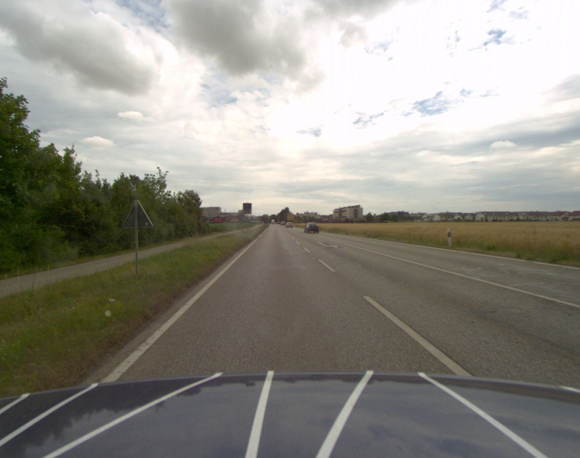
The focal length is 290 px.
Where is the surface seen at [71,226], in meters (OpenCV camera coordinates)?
(-11.72, -0.12, 14.88)

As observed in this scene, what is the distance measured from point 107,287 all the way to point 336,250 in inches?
471

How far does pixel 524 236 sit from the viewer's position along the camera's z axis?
559 inches

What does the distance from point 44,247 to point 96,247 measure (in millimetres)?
3554

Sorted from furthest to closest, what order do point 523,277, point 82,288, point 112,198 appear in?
point 112,198 → point 523,277 → point 82,288

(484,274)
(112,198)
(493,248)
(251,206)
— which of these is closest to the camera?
(484,274)

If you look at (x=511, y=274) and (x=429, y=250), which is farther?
(x=429, y=250)

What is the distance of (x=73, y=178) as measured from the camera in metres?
16.2

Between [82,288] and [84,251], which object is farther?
[84,251]

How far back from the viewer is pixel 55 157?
13201 millimetres

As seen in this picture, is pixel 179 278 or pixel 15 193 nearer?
pixel 179 278

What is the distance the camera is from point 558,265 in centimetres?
988

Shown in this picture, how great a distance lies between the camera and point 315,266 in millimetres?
11077

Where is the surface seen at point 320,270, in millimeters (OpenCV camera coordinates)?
(988, 1408, 9992)

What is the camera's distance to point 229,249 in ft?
51.3

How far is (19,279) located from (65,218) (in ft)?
23.6

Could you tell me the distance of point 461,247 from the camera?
15638 millimetres

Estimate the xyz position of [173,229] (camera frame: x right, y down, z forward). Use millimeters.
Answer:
(-11319, 103, 27434)

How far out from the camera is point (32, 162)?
1220 centimetres

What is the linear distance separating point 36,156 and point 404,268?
15.3 m

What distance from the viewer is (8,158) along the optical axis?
1076 cm

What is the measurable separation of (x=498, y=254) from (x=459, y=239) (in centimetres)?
493

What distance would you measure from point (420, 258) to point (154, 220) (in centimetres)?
1996
